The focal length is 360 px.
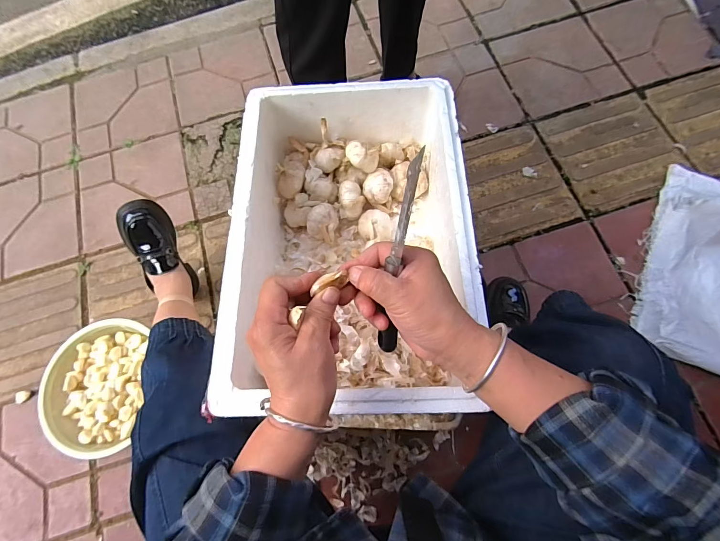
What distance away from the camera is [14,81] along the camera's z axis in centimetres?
114.0

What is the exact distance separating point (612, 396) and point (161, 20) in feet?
5.327

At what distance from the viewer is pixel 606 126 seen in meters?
0.953

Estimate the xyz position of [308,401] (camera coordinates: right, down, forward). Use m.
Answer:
(-0.037, 0.094, 0.257)

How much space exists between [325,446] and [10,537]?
2.245 ft

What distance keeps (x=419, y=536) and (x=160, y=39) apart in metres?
1.446

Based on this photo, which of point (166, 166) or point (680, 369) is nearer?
point (680, 369)

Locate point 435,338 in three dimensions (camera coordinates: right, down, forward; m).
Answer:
(0.058, 0.052, 0.277)

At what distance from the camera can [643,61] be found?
1.007 m

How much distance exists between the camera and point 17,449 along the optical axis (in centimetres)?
78.5

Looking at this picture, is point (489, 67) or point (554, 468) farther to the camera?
point (489, 67)

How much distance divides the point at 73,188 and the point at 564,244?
1.284 m

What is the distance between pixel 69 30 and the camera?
1246mm

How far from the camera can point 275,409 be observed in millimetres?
262

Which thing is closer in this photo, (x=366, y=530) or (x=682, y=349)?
(x=366, y=530)

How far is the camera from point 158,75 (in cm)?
109.6

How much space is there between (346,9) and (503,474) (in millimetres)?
661

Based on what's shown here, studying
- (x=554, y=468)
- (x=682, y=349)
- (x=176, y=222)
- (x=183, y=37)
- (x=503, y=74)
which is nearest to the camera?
(x=554, y=468)

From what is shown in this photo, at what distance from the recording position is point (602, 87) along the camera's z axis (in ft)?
3.231

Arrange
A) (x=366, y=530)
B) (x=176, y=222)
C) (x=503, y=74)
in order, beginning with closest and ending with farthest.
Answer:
(x=366, y=530), (x=176, y=222), (x=503, y=74)

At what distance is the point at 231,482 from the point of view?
0.803 feet

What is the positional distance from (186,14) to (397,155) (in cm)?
117.9

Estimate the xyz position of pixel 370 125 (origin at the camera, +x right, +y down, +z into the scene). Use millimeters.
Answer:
(17, -228, 567)
